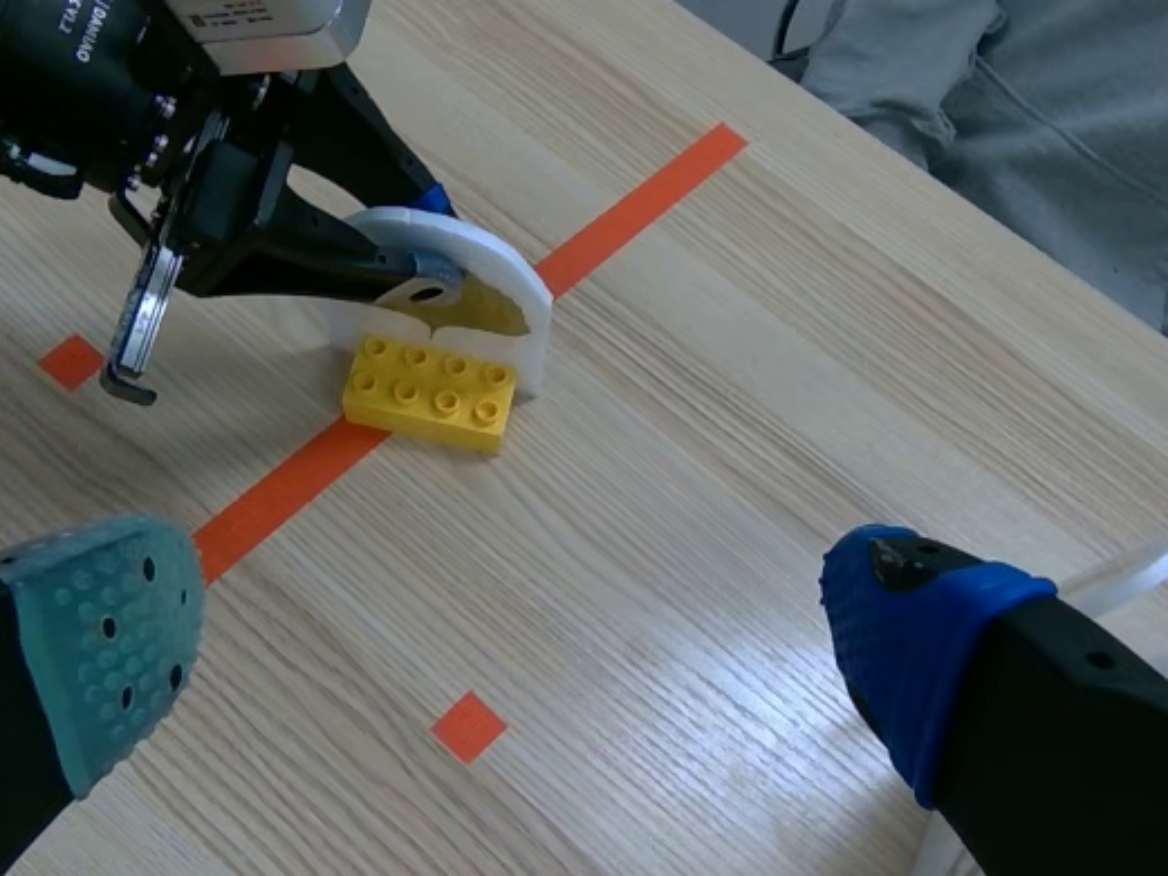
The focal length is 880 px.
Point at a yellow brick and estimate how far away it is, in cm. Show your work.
Pixel: (413, 390)
Opposite edges: (350, 374), (507, 411)
Size in pixels = sqrt((507 - 350)**2 + (411 - 374)**2) = 161 px
True size ~ 6.5 cm
Depth = focal length * true size / size in pixels = 880 * 6.5 / 161 = 35.5 cm
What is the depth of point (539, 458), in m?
0.373
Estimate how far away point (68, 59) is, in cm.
21.2
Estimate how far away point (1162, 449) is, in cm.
44.3
